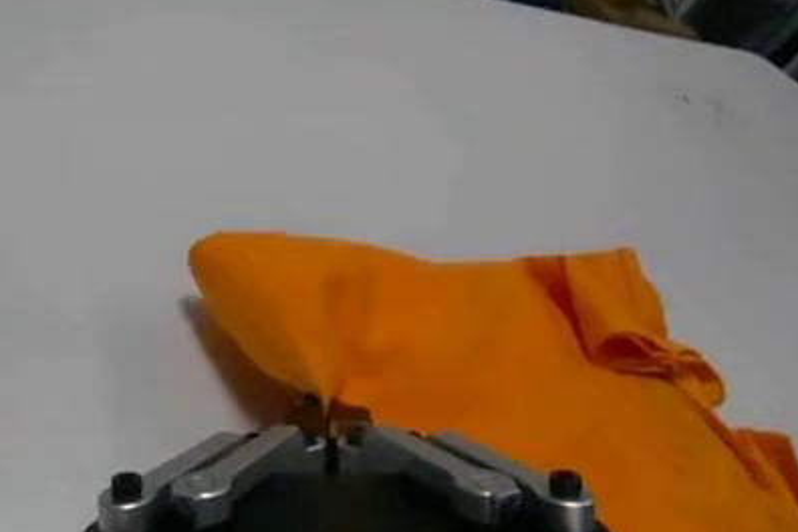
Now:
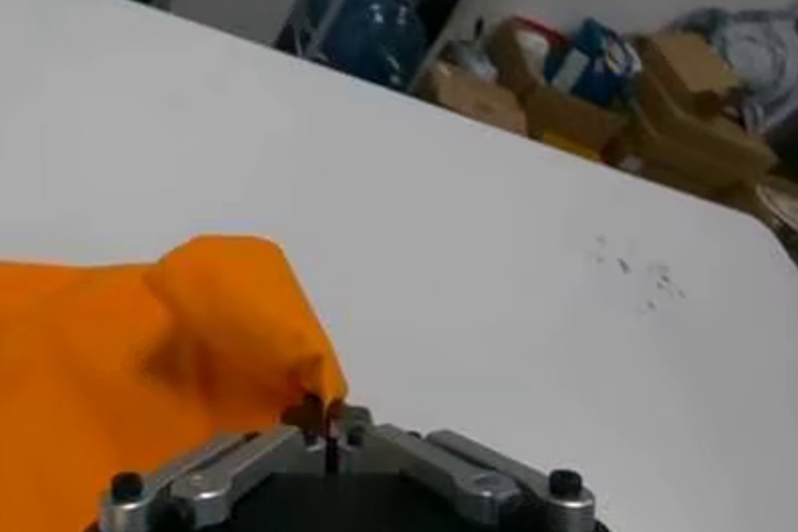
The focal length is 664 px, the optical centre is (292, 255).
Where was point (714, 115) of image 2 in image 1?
[637, 8]
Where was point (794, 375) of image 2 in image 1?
out of view
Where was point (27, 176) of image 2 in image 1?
[241, 84]
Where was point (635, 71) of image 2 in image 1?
out of view
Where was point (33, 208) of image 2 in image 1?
[262, 108]
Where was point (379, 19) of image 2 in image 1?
out of view
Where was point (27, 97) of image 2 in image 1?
[201, 25]
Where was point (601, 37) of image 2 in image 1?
out of view
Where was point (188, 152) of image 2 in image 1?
[342, 52]
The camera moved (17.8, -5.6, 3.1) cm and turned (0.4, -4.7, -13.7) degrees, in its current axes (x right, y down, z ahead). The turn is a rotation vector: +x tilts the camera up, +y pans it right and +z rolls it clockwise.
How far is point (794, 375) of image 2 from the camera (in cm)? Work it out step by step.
Match in image 1: out of view, so can't triangulate
Estimated depth ≈ 62.0 cm
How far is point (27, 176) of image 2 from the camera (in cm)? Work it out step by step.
Match in image 1: (241, 84)
Lens distortion: small
Corrected for the turn = (241, 84) rotated by (-0.4, 4.7, 13.7) degrees = (336, 88)
Shift in x = 336 − 27 = 309 px
Pixels from centre = 336 − 292 = 44 px
Depth = (focal length × move right − pixels from centre × move ahead) / shift = (664 × 17.8 − 44 × 3.1) / 309 = (11819.2 − 136.4) / 309 = 11682.8 / 309 = 37.8 cm
